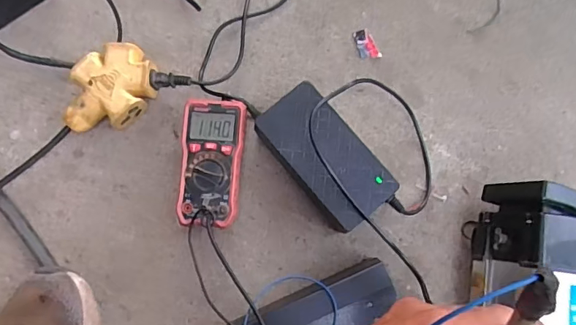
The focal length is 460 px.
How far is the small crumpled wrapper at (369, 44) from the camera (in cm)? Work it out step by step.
Edges: (357, 30), (372, 58)
True span ≈ 3.9 cm
Span in the image = √((372 − 357)² + (58 − 30)²) = 32 px
Depth = focal length × true span ÷ span in the image = 460 × 3.9 ÷ 32 = 56.1 cm
